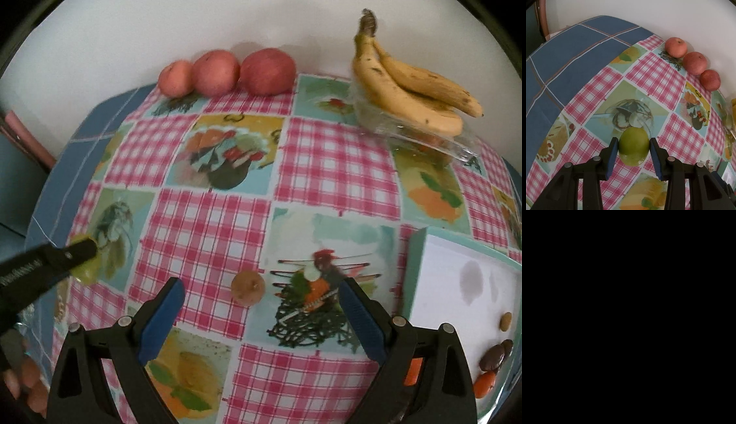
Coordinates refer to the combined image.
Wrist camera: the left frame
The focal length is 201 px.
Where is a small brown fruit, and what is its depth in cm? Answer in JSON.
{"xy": [247, 287], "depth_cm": 13.9}
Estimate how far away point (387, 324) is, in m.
0.06
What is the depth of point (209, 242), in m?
0.18
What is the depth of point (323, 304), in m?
0.15
